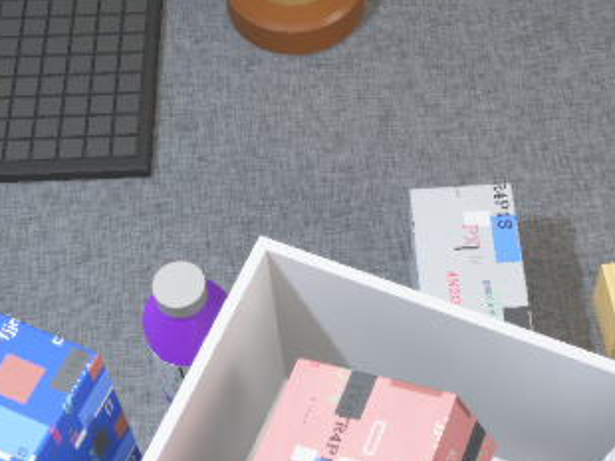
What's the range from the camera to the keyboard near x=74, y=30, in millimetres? Roughly 1003 mm.
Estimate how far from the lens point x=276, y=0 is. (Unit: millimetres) Roughly 983 mm.
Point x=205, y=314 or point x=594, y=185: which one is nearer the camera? Point x=205, y=314.
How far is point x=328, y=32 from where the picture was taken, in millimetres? Roughly 984 mm.
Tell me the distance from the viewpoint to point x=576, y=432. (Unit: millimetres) Roughly 747 mm.
